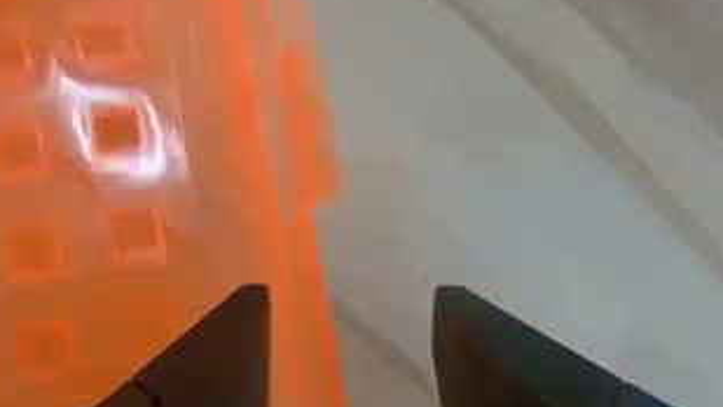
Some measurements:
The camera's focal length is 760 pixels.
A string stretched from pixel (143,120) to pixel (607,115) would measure 9cm.
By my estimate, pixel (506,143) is 16cm from the camera.
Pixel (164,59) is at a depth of 13cm.
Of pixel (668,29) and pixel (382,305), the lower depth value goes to pixel (382,305).
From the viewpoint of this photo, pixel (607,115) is 16cm away.
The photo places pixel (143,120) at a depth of 13cm.
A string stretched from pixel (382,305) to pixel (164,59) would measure 6cm.
